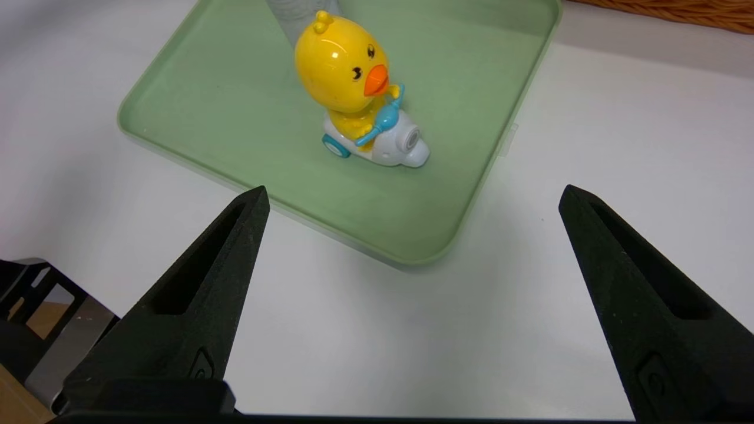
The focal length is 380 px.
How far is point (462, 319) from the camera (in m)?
0.256
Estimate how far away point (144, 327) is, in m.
0.072
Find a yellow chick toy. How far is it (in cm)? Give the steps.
Position in the image: (341, 59)
Opposite edges: (309, 24), (377, 112)
Size in the image = sqrt((377 - 309)^2 + (112 - 24)^2) = 111 px
Actual size ≈ 6.8 cm
Distance from the camera = focal length * actual size / size in the image = 380 * 6.8 / 111 = 23.3 cm
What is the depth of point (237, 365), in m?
0.283
